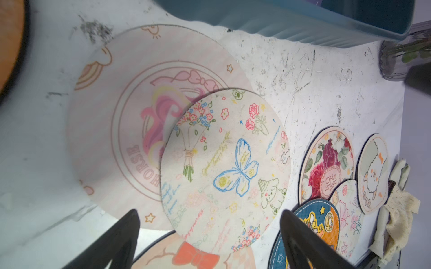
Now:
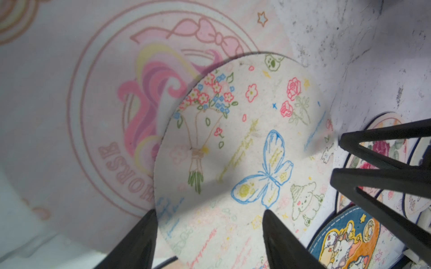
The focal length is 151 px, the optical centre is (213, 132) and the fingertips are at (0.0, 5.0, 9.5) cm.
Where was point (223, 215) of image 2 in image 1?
[207, 199]
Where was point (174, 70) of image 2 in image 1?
[175, 100]
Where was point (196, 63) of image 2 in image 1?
[188, 96]
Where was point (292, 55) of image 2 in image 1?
[251, 89]
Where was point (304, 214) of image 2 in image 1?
[271, 204]
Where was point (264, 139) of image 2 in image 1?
[235, 145]
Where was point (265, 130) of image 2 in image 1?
[235, 138]
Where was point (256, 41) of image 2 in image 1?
[226, 81]
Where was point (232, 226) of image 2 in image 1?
[215, 209]
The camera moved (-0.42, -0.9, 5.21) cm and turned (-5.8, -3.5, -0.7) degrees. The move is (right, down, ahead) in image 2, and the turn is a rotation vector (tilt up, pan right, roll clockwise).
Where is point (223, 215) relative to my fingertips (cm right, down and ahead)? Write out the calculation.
Match in image 1: (207, 199)
Lens distortion: small
With the camera's turn undone = (207, 199) rotated by (5.8, 3.5, 0.7) degrees = (216, 181)
Shift in y = 181 - 215 = -34 px
Pixels from centre = 181 - 132 = 49 px
Depth = (focal length × move down - pixels from centre × move ahead) / shift = (151 × (-0.9) - 49 × 5.21) / (-34) = (-135.9 - 255.29) / (-34) = -391.19 / (-34) = 11.5 cm
Right of the camera ≈ 0.8 cm
Down from the camera ≈ 5.9 cm
From the fingertips = (right, down, depth) - fingertips = (0.8, 5.9, 11.5) - (0.0, 5.0, 9.5) = (0.8, 0.9, 2.0) cm
Is that point where the fingertips would close? maybe
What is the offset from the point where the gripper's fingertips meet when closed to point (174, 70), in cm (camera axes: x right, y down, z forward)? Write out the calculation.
Match in image 1: (175, 100)
Lens distortion: small
With the camera's turn undone = (175, 100) rotated by (5.8, 3.5, 0.7) degrees = (184, 84)
Shift in y = 84 - 70 = 14 px
Pixels from centre = 84 - 132 = -48 px
Depth = (focal length × move down - pixels from centre × move ahead) / shift = (151 × (-0.9) - (-48) × 5.21) / 14 = (-135.9 - (-250.08)) / 14 = 114.18 / 14 = 8.2 cm
Right of the camera = (x - centre x) × depth / focal length = (174 - 213) × 8.2 / 151 = -2.1 cm
Down from the camera = (y - centre y) × depth / focal length = (70 - 132) × 8.2 / 151 = -3.4 cm
From the fingertips = (right, down, depth) - fingertips = (-2.1, -3.4, 8.2) - (0.0, 5.0, 9.5) = (-2.1, -8.4, -1.3) cm
Is that point where the fingertips would close? no
